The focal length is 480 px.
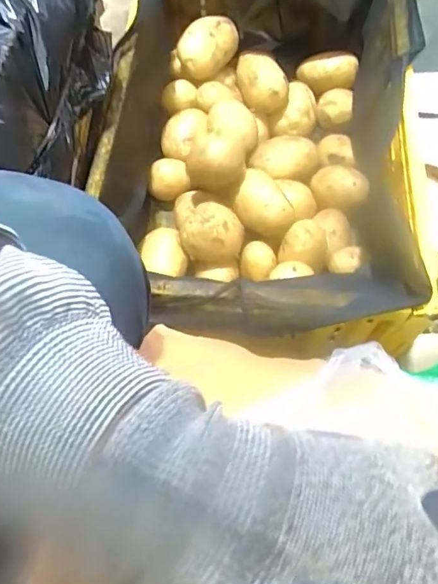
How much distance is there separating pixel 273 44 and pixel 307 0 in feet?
0.29

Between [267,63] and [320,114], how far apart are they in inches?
4.93

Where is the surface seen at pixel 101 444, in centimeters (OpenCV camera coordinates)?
(-3.7, 4.9, 15.5)

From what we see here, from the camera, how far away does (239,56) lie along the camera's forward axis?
0.85 m

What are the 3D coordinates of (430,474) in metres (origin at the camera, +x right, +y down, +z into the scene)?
(0.061, 0.053, 0.138)

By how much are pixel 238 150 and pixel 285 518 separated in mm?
567

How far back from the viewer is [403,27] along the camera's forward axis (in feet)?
2.17

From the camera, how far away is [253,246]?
676 mm

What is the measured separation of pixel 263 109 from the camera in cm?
78.0

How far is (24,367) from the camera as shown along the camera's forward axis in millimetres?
143

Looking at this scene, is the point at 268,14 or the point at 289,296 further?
the point at 268,14

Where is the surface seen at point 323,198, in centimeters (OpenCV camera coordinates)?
(16.5, -14.7, 74.1)

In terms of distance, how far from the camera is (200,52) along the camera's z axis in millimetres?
789

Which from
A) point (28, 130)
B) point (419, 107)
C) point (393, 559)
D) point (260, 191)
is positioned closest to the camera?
point (393, 559)

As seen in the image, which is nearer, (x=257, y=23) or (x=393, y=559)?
(x=393, y=559)

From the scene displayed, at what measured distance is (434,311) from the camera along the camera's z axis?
0.48 metres

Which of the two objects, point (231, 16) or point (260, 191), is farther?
point (231, 16)

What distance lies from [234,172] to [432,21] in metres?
0.52

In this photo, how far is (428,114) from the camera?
0.73 meters

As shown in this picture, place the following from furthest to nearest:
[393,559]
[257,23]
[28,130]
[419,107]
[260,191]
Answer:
1. [257,23]
2. [419,107]
3. [260,191]
4. [28,130]
5. [393,559]

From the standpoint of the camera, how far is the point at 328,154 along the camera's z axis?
0.78m

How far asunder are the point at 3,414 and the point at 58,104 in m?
0.44

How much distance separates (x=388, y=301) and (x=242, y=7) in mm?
604
